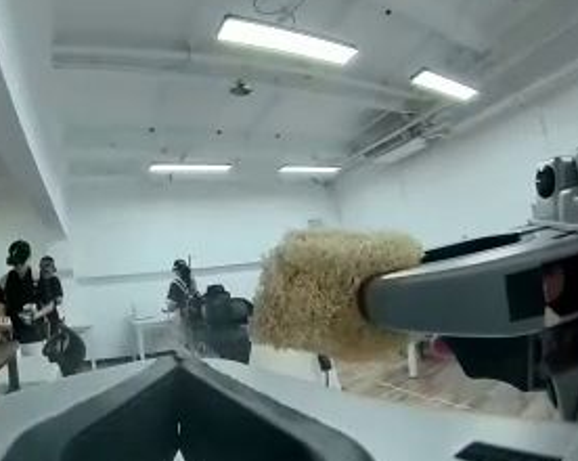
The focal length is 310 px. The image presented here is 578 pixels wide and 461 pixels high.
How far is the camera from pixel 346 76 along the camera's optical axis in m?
4.000

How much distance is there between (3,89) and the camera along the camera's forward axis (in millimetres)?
884

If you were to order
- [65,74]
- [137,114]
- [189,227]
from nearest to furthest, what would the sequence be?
[65,74] → [137,114] → [189,227]

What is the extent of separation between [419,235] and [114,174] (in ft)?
17.628

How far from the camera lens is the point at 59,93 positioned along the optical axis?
2.629 metres

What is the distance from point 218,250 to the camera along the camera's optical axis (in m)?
5.701

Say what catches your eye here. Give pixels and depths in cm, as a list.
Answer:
- scrubber [336, 292]: 15.4 cm

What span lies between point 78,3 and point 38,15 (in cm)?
65.7

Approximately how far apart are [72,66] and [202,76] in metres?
1.325

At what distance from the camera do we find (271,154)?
535.8 cm

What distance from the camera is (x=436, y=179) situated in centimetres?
563.1

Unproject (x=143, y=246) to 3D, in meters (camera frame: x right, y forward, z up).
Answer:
(-2.383, 4.897, -0.296)

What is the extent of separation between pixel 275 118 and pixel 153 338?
3.991 m

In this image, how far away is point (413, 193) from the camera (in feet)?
19.646

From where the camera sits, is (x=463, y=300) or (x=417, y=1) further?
(x=417, y=1)

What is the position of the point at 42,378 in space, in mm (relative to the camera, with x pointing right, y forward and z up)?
(-1272, 1312, -872)

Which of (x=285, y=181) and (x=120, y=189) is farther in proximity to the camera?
(x=285, y=181)

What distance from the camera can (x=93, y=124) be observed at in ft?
11.247
